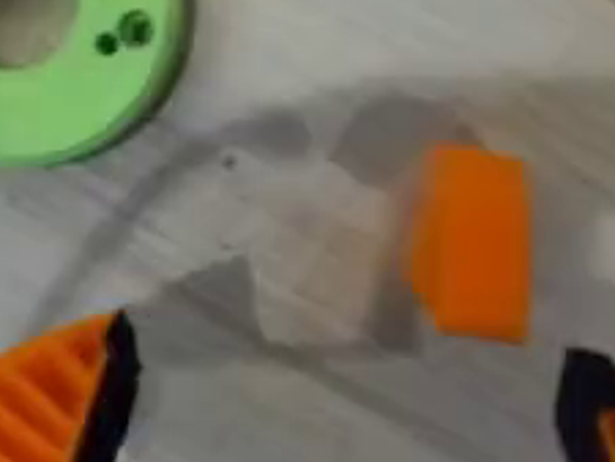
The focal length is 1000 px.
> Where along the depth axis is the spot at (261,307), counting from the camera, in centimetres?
Approximately 29.4 centimetres.
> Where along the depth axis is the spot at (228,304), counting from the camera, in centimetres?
Approximately 29.4 centimetres.
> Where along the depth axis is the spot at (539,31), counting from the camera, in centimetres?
Approximately 28.6 centimetres.
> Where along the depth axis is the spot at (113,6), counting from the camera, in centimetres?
Approximately 26.9 centimetres.
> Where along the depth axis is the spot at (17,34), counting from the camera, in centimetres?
Approximately 28.7 centimetres.
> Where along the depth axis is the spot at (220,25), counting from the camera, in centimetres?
Approximately 28.8 centimetres.
